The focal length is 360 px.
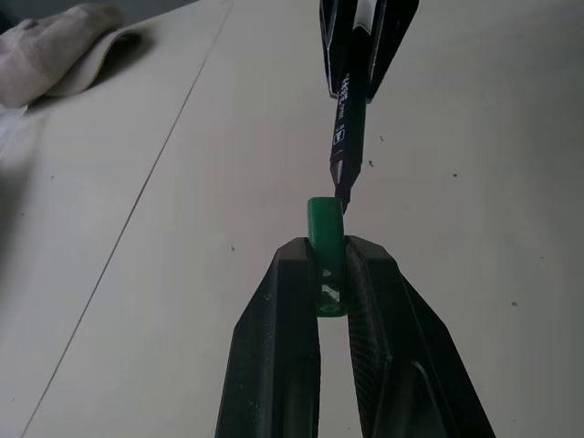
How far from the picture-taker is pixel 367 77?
12.9 cm

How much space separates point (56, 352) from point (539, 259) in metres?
0.246

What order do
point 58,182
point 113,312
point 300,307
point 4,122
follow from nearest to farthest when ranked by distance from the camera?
1. point 300,307
2. point 113,312
3. point 58,182
4. point 4,122

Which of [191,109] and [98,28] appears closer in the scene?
[191,109]

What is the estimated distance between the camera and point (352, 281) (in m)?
0.085

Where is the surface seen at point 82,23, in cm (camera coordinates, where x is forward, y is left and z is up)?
(39.7, 23.6, 22.2)

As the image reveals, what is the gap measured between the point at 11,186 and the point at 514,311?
1.291ft

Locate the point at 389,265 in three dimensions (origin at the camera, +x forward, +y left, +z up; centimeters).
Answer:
(7.6, -2.0, -0.9)

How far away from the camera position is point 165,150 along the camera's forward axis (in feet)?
0.928

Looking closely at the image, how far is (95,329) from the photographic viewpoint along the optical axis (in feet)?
0.646

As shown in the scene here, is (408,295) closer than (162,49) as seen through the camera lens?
Yes

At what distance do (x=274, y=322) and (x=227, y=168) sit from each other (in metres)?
0.193

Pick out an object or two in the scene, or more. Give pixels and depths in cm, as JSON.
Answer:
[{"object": "cap", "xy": [325, 239], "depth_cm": 9.5}]

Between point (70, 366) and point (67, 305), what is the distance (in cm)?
4.2

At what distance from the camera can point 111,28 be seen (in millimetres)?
432

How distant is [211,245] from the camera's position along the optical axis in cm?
20.7

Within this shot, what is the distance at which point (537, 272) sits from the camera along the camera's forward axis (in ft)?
0.476

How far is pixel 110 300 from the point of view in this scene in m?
0.206
